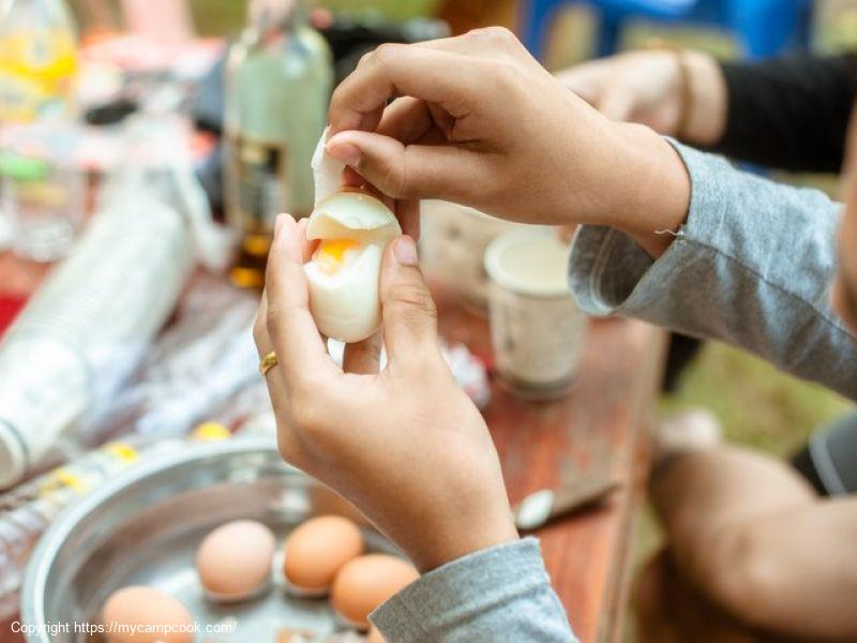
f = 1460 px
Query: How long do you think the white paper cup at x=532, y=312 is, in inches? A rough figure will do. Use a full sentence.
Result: In real life, the white paper cup at x=532, y=312 is about 4in long.
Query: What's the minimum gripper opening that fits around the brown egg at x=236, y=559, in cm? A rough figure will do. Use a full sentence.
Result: The real width of the brown egg at x=236, y=559 is roughly 4cm.
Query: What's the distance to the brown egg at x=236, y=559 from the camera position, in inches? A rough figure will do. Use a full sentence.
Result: The brown egg at x=236, y=559 lies at roughly 26in from the camera.
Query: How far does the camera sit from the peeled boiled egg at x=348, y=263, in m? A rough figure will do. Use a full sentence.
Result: The estimated depth of the peeled boiled egg at x=348, y=263 from the camera is 0.60m.
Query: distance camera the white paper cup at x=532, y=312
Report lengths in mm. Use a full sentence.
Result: The camera sees the white paper cup at x=532, y=312 at a depth of 797mm.
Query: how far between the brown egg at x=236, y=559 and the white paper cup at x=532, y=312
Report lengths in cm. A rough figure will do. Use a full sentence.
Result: The distance separating the brown egg at x=236, y=559 and the white paper cup at x=532, y=312 is roughly 22cm.
